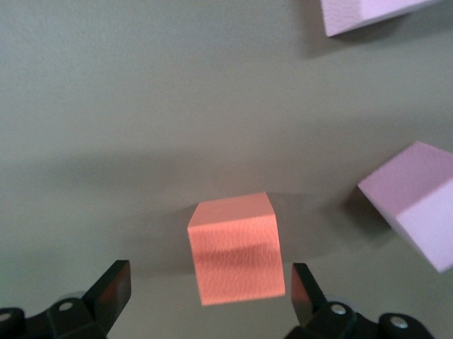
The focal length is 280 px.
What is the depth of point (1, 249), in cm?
25.6
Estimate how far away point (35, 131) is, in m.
0.221
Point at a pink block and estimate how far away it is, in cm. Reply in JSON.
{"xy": [233, 233], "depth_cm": 17.6}
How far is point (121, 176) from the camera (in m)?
0.233
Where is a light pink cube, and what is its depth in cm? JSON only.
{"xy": [345, 15], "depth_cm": 16.6}
